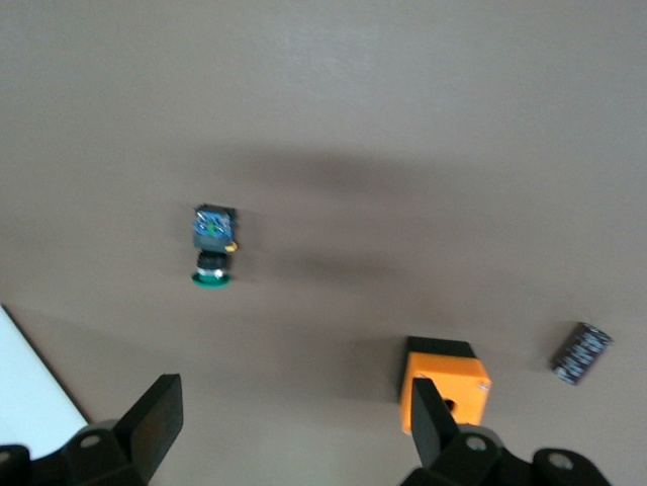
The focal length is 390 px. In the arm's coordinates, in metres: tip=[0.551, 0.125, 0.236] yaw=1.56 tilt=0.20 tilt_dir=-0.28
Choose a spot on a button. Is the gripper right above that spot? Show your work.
Button: at (213, 244)
Where the gripper would land: (325, 230)
Gap right in the picture ≈ -0.106 m
Gap up in the picture ≈ -0.005 m
Picture right, in the arm's axes = (cos(yaw), sin(yaw)) = (cos(1.56), sin(1.56)) = (0.011, 1.000)
Picture up, in the arm's axes = (-sin(yaw), cos(yaw)) = (-1.000, 0.011)
Move = gap right * picture right + gap up * picture up = -0.106 * (0.011, 1.000) + (-0.005) * (-1.000, 0.011) = (0.004, -0.106) m
Target = tip + move = (0.551, 0.125) + (0.004, -0.106) = (0.555, 0.019) m
Length of the move = sqrt(0.004^2 + (-0.106)^2) = 0.106 m
Lined up (within 0.02 m)? 0.106 >= 0.02, so no
